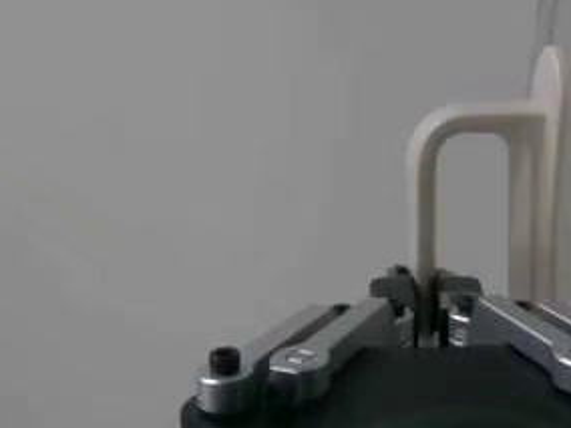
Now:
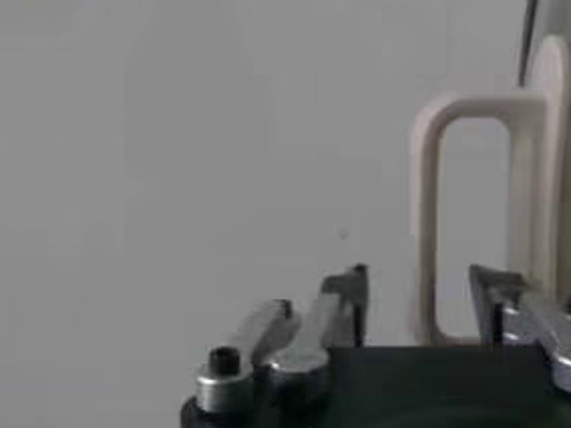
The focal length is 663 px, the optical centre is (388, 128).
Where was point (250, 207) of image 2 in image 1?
[420, 61]
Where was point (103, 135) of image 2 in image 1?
out of view
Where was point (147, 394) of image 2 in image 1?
[292, 239]
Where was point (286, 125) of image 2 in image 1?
out of view
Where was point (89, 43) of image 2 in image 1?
out of view
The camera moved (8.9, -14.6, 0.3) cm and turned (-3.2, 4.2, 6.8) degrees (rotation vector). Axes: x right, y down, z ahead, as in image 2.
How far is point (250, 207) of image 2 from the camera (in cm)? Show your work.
Same point in image 1: (420, 61)
Lens distortion: small
With the camera's turn undone = (420, 61) rotated by (3.2, -4.2, -6.8) degrees = (361, 23)
Shift in y = 23 - 207 = -184 px
Pixels from centre = 23 - 128 = -105 px
Depth = (focal length * move down - pixels from centre * move ahead) / shift = (663 * (-14.6) - (-105) * 0.3) / (-184) = (-9679.8 - (-31.5)) / (-184) = -9648.3 / (-184) = 52.4 cm
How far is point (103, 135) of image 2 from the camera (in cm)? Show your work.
Same point in image 1: out of view, so can't triangulate
Estimated depth ≈ 51.9 cm
